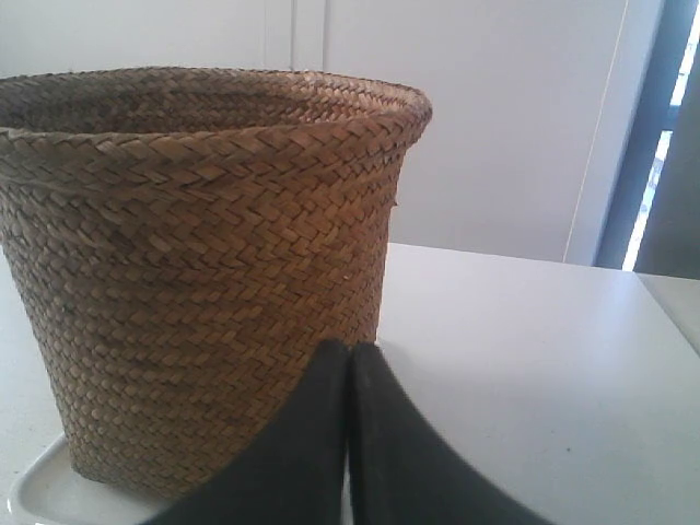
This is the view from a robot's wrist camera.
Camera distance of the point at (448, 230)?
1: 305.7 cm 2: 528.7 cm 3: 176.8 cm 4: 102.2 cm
4
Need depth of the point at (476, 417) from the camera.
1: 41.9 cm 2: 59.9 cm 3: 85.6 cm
1
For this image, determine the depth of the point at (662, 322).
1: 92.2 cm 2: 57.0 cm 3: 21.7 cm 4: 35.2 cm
2
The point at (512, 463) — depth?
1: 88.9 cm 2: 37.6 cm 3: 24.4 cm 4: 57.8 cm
2
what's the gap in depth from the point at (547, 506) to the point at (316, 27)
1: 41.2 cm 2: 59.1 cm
2
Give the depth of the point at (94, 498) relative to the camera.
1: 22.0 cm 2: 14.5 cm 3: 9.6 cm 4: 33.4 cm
4
